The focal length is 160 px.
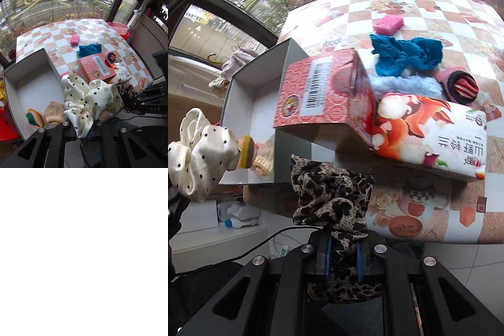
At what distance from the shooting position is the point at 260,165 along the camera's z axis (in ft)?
0.93

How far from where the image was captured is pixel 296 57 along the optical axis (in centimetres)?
25.0

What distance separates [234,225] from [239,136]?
93.7cm

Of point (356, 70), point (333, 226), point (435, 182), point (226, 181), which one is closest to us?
point (333, 226)

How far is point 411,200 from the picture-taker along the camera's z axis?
0.22 meters

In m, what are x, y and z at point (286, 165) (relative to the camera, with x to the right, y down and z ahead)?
(-0.073, -0.003, 0.228)

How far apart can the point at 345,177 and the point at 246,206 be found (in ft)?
3.84

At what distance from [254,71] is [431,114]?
40.0 cm

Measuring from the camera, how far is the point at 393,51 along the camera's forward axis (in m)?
0.20

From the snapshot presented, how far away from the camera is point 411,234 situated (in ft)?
0.69

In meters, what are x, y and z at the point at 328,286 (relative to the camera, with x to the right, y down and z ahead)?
(-0.006, 0.076, 0.083)

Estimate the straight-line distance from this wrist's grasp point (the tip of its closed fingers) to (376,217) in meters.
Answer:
0.12

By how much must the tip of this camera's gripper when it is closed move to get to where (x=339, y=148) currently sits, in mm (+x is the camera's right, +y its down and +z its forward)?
(-2, -72, 103)

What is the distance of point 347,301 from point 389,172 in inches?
7.68

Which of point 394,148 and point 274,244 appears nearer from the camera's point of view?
point 394,148

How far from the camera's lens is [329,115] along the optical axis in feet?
0.38

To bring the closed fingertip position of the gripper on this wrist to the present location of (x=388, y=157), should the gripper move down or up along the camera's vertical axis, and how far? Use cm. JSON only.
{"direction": "up", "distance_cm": 5.7}

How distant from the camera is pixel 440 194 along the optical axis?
200 millimetres

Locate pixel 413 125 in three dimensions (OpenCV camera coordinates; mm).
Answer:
(91, -51, 167)

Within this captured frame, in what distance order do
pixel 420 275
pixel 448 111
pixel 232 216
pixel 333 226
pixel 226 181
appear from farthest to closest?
pixel 232 216, pixel 226 181, pixel 448 111, pixel 333 226, pixel 420 275

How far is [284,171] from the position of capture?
0.734 ft

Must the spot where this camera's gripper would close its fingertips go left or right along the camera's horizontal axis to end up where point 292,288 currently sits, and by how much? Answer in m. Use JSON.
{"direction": "left", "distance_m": 0.026}

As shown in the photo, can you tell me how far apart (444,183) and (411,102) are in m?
0.13

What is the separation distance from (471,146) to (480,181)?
0.09 metres

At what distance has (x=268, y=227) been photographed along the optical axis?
1092 mm

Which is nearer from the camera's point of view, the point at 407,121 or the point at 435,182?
the point at 407,121

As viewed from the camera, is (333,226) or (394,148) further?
(394,148)
